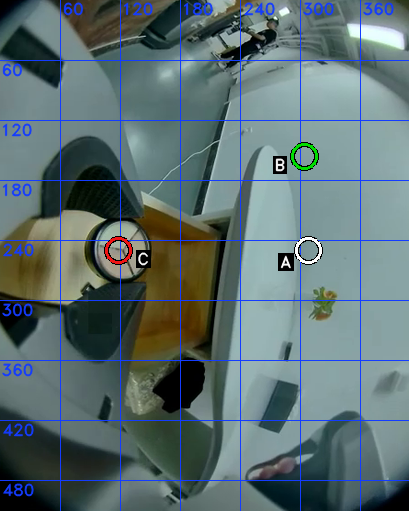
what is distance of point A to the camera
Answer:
539 millimeters
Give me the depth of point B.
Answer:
623 millimeters
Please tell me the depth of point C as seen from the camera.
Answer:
86 millimeters
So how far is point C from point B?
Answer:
1054 millimeters
